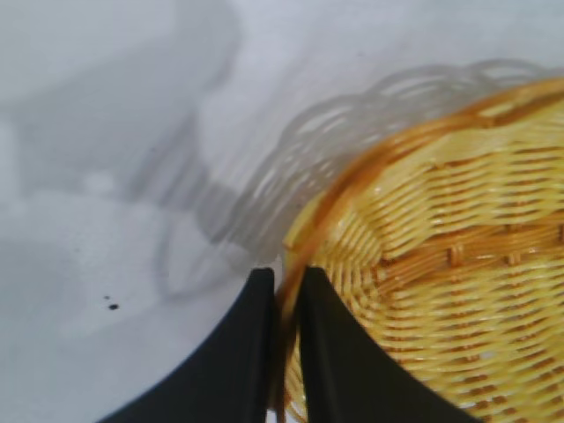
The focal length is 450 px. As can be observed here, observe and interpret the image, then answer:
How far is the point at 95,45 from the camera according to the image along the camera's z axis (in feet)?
0.382

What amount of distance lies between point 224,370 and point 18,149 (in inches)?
3.39

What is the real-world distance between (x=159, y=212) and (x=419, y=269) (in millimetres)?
83

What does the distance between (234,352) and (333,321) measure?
22mm

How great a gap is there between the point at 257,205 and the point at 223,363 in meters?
0.068

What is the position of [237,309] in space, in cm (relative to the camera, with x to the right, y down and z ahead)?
(-1.1, 2.3, 9.6)

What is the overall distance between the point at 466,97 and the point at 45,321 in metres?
0.145

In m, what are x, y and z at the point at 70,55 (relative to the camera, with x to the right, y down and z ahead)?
(-0.055, -0.037, 0.116)

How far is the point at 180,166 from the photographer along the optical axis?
5.13 inches

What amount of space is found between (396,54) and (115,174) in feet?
0.289

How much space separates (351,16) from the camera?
12.9cm

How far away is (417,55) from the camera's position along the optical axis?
0.137 m

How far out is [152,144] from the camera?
12.7 centimetres

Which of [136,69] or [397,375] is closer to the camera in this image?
[397,375]

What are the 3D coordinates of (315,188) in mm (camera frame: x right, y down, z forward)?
(9, -4, 141)

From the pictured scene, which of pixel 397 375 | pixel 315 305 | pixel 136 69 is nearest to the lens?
pixel 397 375

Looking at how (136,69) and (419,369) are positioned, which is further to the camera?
(419,369)

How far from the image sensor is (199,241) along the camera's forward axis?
138 mm

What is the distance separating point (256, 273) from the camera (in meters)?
0.116

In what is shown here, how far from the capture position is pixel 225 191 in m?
0.136

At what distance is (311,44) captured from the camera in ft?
0.424

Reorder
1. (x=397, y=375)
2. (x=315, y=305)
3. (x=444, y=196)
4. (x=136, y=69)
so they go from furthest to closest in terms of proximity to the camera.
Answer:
1. (x=444, y=196)
2. (x=136, y=69)
3. (x=315, y=305)
4. (x=397, y=375)

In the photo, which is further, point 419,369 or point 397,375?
point 419,369
